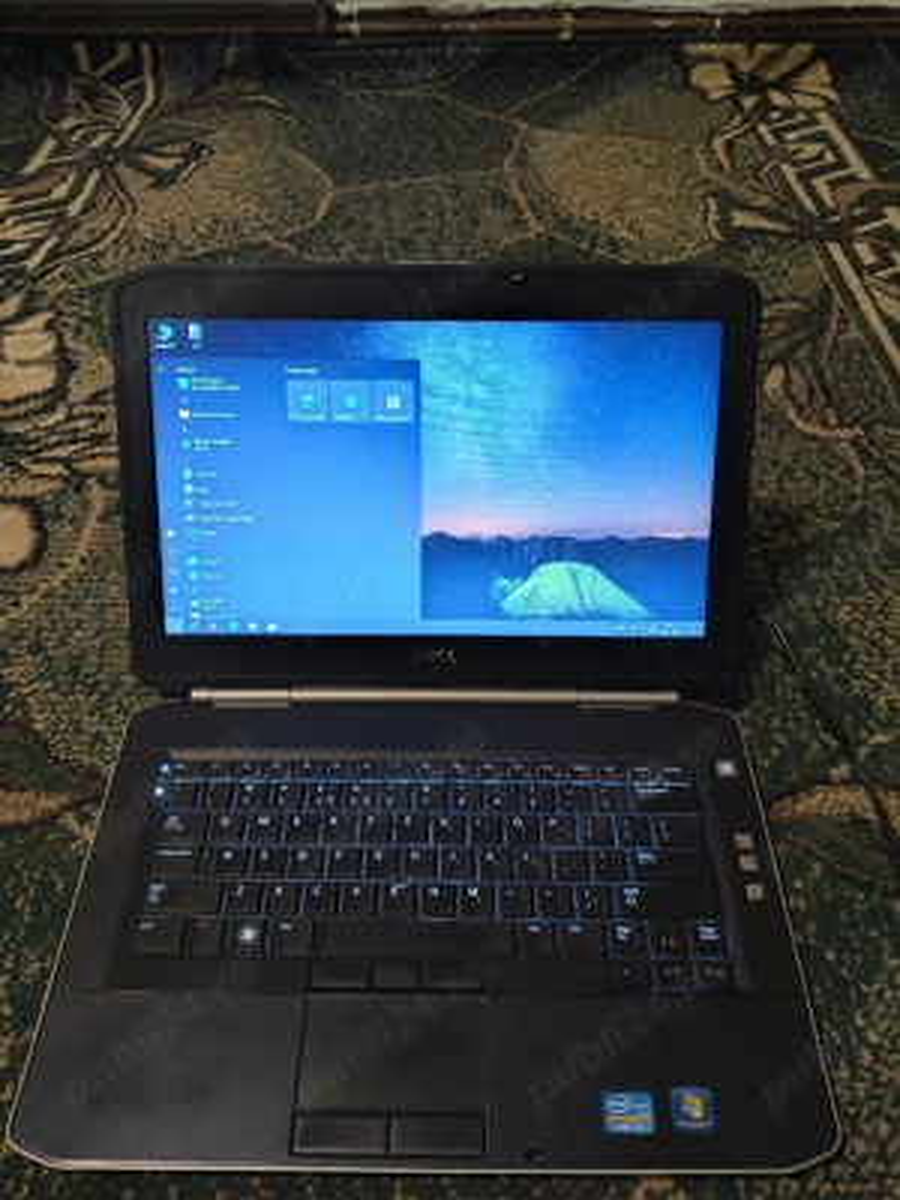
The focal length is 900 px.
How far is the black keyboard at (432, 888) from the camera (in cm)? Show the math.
Edges: (146, 873), (711, 873)
True span ~ 28.4 cm
Span in the image = 711 - 146 = 565 px
Depth = focal length * true span / span in the image = 900 * 28.4 / 565 = 45.2 cm
